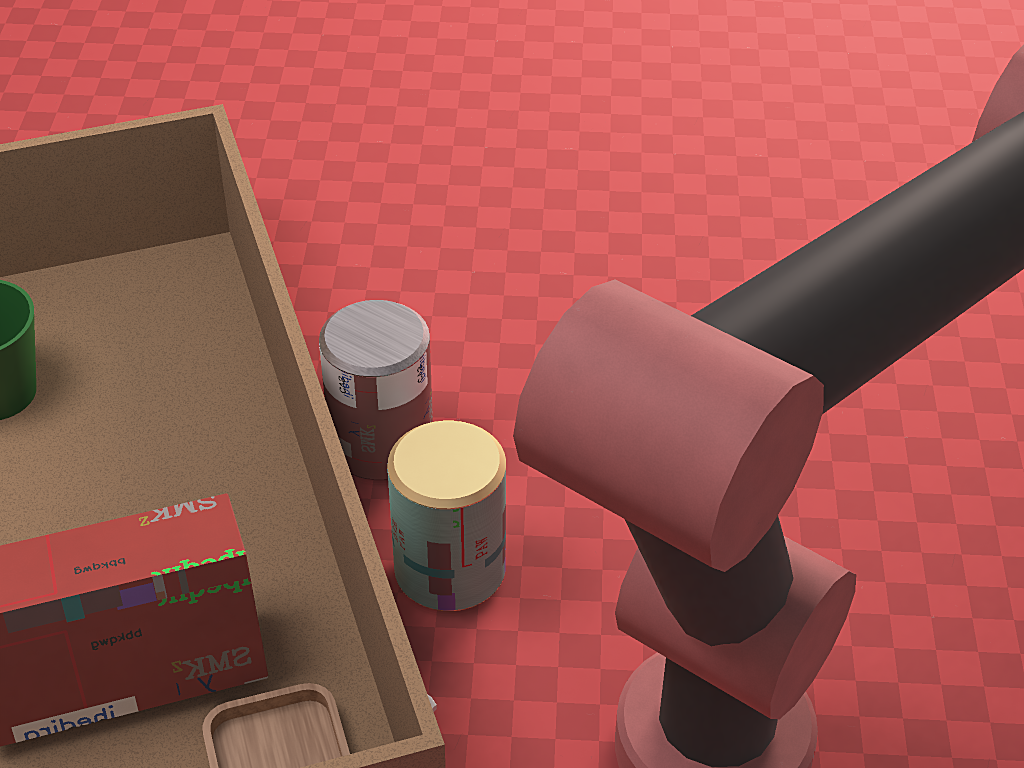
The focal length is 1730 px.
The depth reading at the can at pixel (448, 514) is 41.6 inches.
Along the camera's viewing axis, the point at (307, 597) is 44.7 inches out.
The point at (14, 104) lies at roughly 59.9 inches from the camera.
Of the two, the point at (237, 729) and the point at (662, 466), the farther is the point at (237, 729).
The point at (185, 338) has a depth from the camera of 51.5 inches.
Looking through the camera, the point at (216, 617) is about 40.8 inches away.
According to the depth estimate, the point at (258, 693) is 42.6 inches from the camera.
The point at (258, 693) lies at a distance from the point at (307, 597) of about 3.1 inches.
